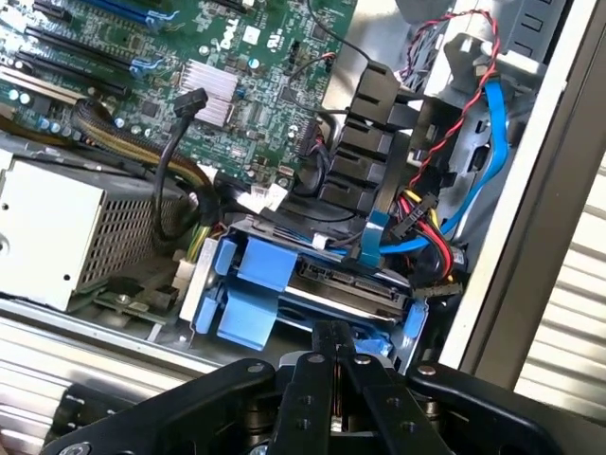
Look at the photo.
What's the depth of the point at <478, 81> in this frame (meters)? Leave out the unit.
0.212
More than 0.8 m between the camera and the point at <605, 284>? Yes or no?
no
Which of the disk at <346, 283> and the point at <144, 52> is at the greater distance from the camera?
point at <144, 52>
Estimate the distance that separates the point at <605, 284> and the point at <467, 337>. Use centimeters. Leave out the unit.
28.4
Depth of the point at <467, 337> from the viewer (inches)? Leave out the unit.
7.4
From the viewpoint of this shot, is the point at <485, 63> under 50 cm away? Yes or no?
yes
